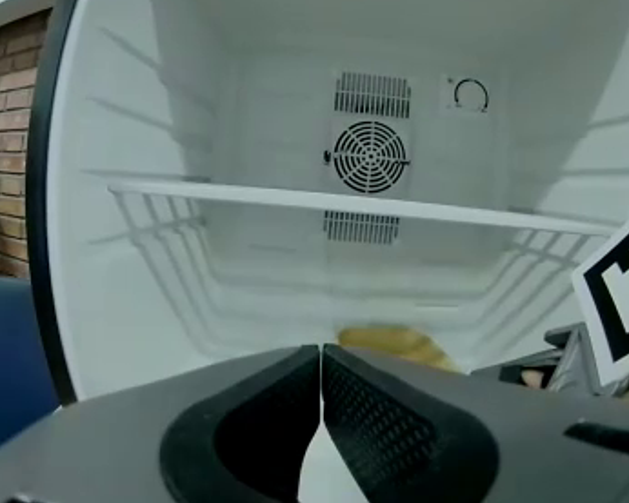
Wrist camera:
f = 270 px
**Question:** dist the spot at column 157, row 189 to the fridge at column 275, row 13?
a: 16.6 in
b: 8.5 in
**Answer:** b

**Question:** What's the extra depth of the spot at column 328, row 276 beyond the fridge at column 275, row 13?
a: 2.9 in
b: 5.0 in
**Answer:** b

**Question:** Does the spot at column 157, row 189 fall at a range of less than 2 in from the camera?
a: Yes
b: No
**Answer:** b

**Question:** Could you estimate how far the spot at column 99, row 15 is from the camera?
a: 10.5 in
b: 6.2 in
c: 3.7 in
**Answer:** c

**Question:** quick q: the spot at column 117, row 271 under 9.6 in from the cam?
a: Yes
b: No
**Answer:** a

